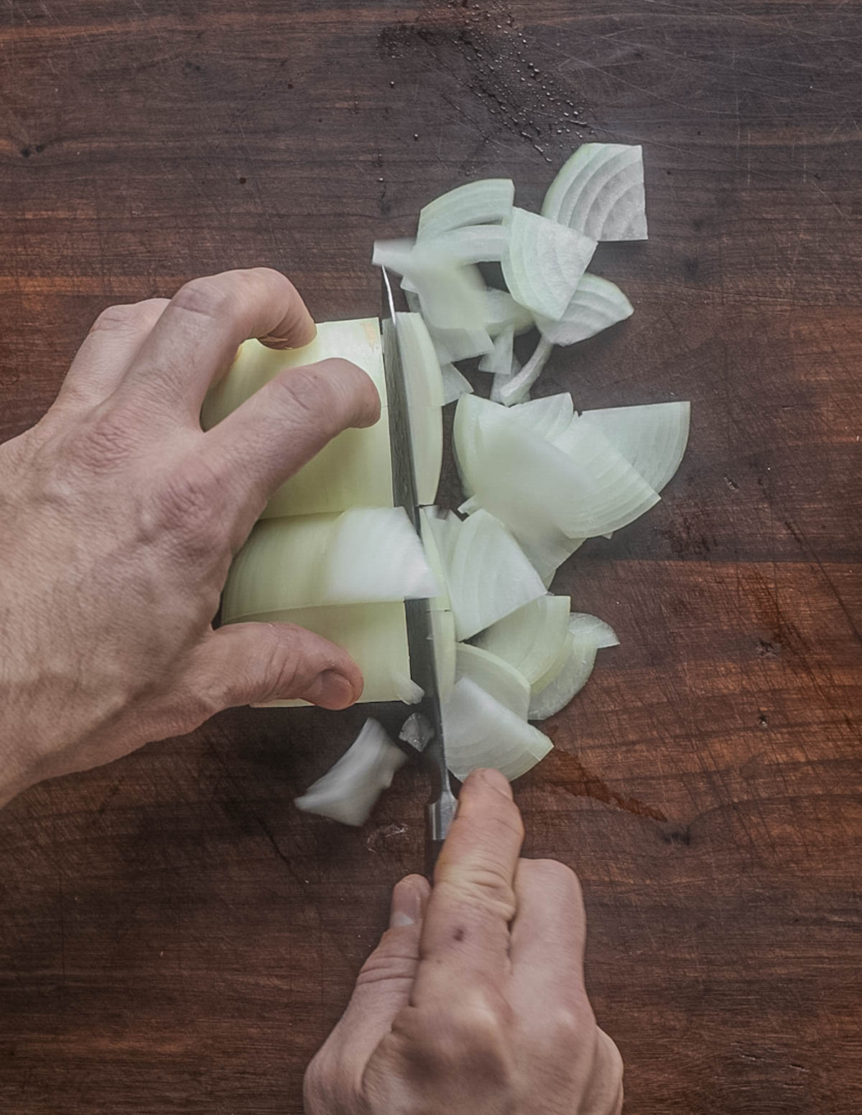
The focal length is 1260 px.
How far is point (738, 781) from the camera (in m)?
0.446
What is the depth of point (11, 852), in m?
0.446
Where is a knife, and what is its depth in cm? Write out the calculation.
Pixel: (416, 607)
Endpoints: (385, 268), (429, 874)
Apparent size = √((429 − 385)² + (874 − 268)²) = 608 px
True size ≈ 20.0 cm
Distance = focal length × true size ÷ apparent size = 1260 × 20.0 ÷ 608 = 41.4 cm
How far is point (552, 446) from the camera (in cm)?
43.8
